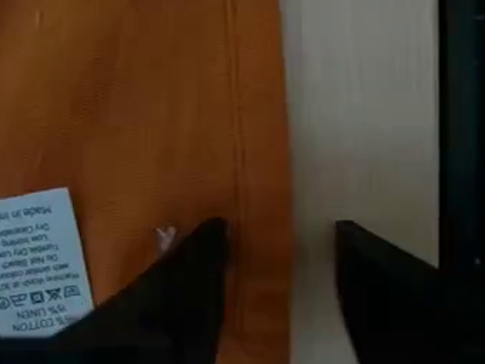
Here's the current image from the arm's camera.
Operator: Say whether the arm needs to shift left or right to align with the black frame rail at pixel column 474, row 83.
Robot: right
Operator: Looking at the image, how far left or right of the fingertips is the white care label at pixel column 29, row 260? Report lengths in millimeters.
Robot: left by 56 mm
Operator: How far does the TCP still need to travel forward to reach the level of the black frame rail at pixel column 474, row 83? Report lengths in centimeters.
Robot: 0.7 cm
